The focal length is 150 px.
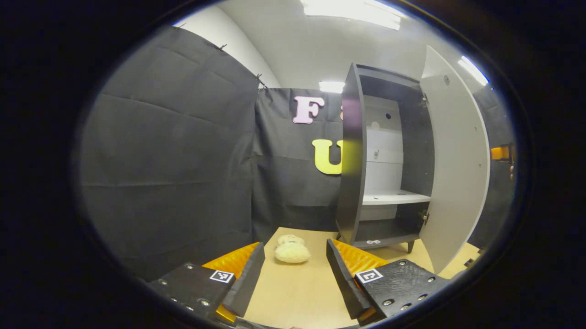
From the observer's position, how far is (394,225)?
0.599 metres

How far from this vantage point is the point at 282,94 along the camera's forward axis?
1.323 metres

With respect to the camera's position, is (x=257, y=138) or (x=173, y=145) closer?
(x=173, y=145)

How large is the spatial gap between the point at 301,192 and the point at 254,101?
1.092 m

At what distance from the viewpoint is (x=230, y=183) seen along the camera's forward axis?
1075 mm

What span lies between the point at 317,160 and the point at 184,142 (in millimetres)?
1029

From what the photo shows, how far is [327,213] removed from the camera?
3.842 feet

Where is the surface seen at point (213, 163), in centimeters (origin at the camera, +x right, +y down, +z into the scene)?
(-57.4, -2.9, 94.0)

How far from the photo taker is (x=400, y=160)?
0.714 metres

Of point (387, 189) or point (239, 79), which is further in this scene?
point (239, 79)

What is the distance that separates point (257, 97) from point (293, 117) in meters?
0.466

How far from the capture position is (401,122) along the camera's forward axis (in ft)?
2.265

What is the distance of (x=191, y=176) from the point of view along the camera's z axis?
0.777 m

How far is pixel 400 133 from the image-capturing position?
71.3 cm

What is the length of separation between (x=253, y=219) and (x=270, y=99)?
128.4 centimetres

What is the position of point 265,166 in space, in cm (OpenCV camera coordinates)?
(-23.6, -0.4, 121.8)

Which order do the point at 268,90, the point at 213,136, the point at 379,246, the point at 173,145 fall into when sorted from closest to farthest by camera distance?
1. the point at 379,246
2. the point at 173,145
3. the point at 213,136
4. the point at 268,90
